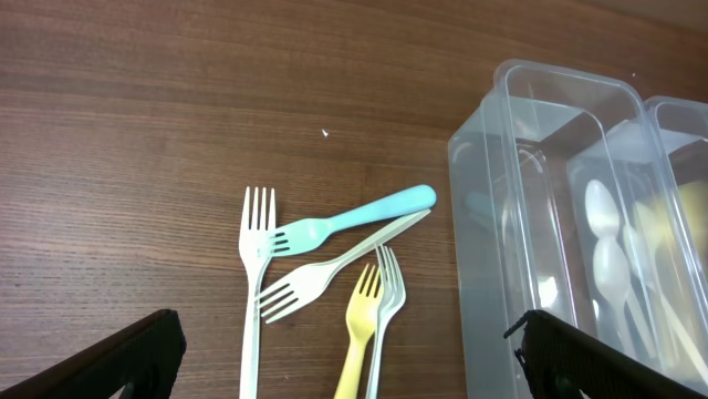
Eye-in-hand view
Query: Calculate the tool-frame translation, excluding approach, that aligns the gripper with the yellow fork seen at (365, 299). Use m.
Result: 0.011 m right; 0.119 m down.
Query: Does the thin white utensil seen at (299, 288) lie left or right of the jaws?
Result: Left.
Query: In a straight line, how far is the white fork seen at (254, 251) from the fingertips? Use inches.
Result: About 7.5 in.
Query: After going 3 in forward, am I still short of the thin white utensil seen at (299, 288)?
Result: Yes.
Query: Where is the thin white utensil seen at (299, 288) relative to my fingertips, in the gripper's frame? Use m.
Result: 0.039 m left; 0.106 m down; 0.142 m forward.
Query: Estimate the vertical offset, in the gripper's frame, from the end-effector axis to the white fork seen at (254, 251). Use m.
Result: 0.081 m down.
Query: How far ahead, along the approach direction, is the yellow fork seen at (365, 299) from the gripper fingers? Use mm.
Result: About 145 mm.
